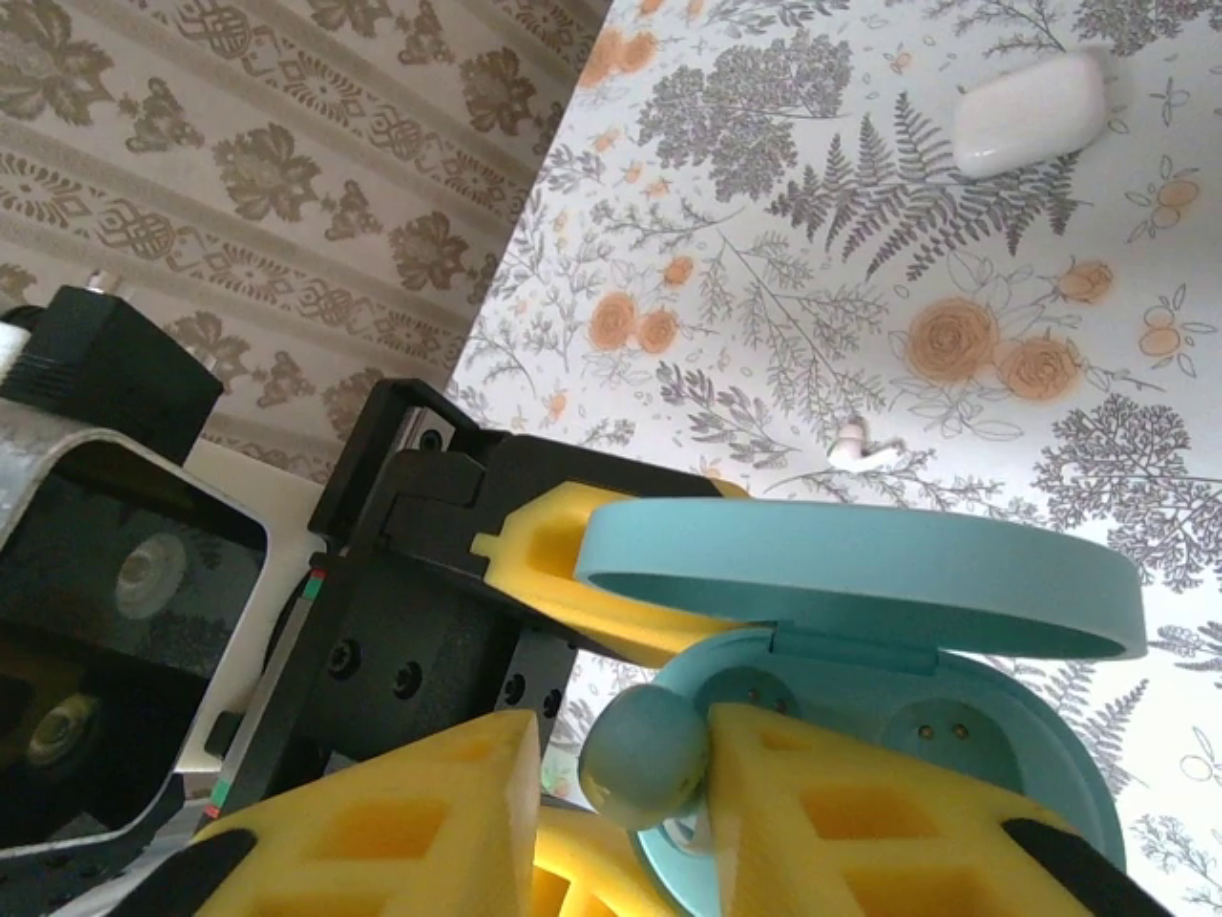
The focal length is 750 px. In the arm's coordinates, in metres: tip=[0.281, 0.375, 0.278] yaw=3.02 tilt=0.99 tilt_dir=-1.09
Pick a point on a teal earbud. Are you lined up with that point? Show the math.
Teal earbud: pixel (646, 749)
Where the gripper would land, going straight down: (626, 742)
Error right in the image: about 0.009 m
Error up in the image: about -0.001 m
Image right, in the arm's axes = (cos(yaw), sin(yaw)) = (cos(3.02), sin(3.02)) = (-0.993, 0.121)
Image up, in the arm's axes = (-sin(yaw), cos(yaw)) = (-0.121, -0.993)
Move = error right * image right + error up * image up = 0.009 * (-0.993, 0.121) + (-0.001) * (-0.121, -0.993) = (-0.009, 0.002) m
Goal = tip + move = (0.281, 0.375) + (-0.009, 0.002) = (0.272, 0.377) m
Length of the move = sqrt((-0.009)^2 + 0.002^2) = 0.009 m
Lined up (within 0.02 m)? 0.009 < 0.02, so yes
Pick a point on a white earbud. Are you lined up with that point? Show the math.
White earbud: pixel (863, 451)
Where the gripper would land, going straight down: (626, 742)
Error right in the image: about -0.066 m (measured in the arm's xy plane; from this camera angle, the point appears right of the landing spot)
Error up in the image: about 0.120 m
Image right, in the arm's axes = (cos(yaw), sin(yaw)) = (cos(3.02), sin(3.02)) = (-0.993, 0.121)
Image up, in the arm's axes = (-sin(yaw), cos(yaw)) = (-0.121, -0.993)
Move = error right * image right + error up * image up = -0.066 * (-0.993, 0.121) + 0.120 * (-0.121, -0.993) = (0.051, -0.127) m
Goal = tip + move = (0.281, 0.375) + (0.051, -0.127) = (0.332, 0.248) m
Length of the move = sqrt(0.051^2 + (-0.127)^2) = 0.137 m
Lined up (within 0.02 m)? 0.137 >= 0.02, so no
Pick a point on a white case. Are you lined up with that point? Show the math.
White case: pixel (1032, 111)
Where the gripper would land, going straight down: (626, 742)
Error right in the image: about 0.037 m
Error up in the image: about 0.244 m
Image right, in the arm's axes = (cos(yaw), sin(yaw)) = (cos(3.02), sin(3.02)) = (-0.993, 0.121)
Image up, in the arm's axes = (-sin(yaw), cos(yaw)) = (-0.121, -0.993)
Move = error right * image right + error up * image up = 0.037 * (-0.993, 0.121) + 0.244 * (-0.121, -0.993) = (-0.066, -0.238) m
Goal = tip + move = (0.281, 0.375) + (-0.066, -0.238) = (0.215, 0.137) m
Length of the move = sqrt((-0.066)^2 + (-0.238)^2) = 0.247 m
Lined up (within 0.02 m)? 0.247 >= 0.02, so no
